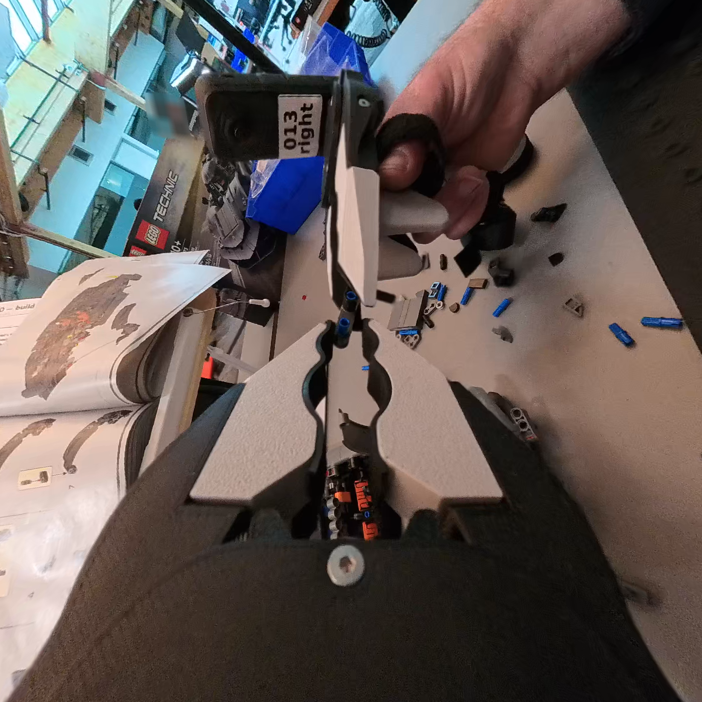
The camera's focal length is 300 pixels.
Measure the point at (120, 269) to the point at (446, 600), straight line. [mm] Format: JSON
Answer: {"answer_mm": 517}
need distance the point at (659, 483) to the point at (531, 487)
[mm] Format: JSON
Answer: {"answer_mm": 151}
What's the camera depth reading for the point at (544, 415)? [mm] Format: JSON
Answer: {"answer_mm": 201}
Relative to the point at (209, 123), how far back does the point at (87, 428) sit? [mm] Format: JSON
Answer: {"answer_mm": 94}
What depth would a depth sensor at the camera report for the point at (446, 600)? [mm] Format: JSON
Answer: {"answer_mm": 45}
